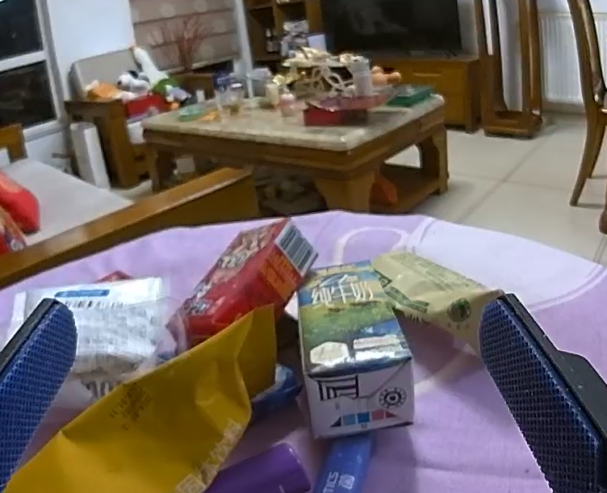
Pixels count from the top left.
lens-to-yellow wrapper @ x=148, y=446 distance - 187 mm
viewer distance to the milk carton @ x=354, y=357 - 213 mm
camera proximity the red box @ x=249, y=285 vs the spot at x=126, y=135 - The red box @ x=249, y=285
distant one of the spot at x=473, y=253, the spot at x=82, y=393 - The spot at x=473, y=253
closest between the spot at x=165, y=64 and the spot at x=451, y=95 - The spot at x=451, y=95
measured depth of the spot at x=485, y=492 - 191 mm
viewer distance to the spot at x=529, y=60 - 2906 mm
